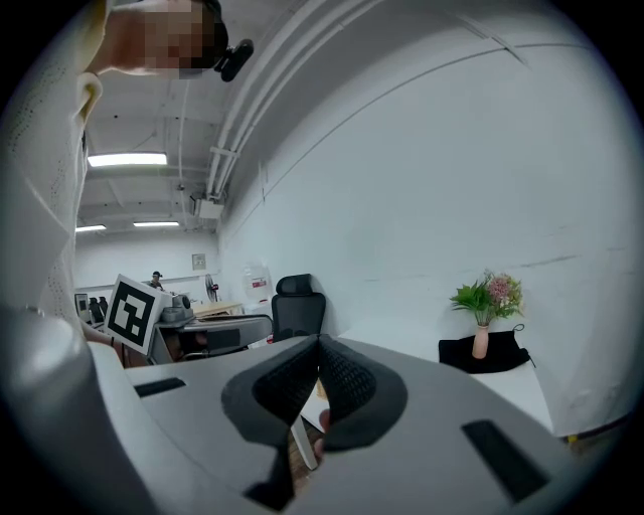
> Which lies at the greater depth: the surface at (391,266) or the surface at (264,278)? Tell me briefly.
The surface at (264,278) lies farther out.
> farther from camera: the surface at (185,280) or the surface at (287,216)? Tell me briefly.
The surface at (185,280), by depth.
> Camera-to-surface at (382,322) range? [inches] Tell me briefly.
Roughly 29.9 inches.
> I want to know how far the surface at (358,258) is from the camera. [inches] Tell me briefly.
Looks like 33.9 inches.
